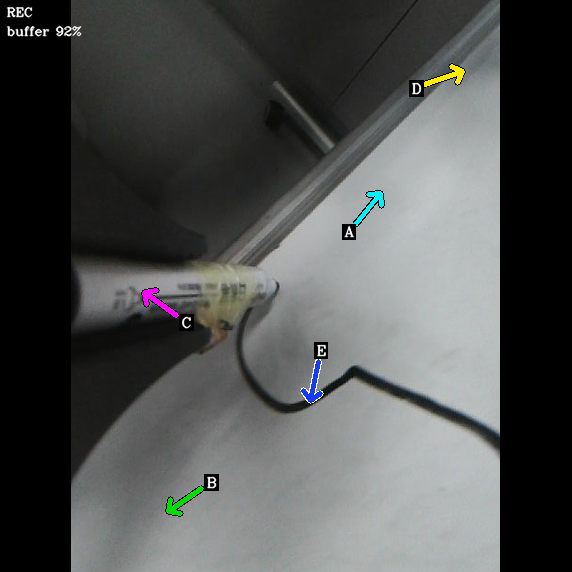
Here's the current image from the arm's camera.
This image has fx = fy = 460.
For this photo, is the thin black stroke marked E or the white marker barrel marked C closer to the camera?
the white marker barrel

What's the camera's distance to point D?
0.282 m

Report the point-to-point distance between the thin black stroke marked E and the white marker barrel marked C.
0.093 m

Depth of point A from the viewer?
0.226 m

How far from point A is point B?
0.165 m

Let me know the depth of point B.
0.153 m

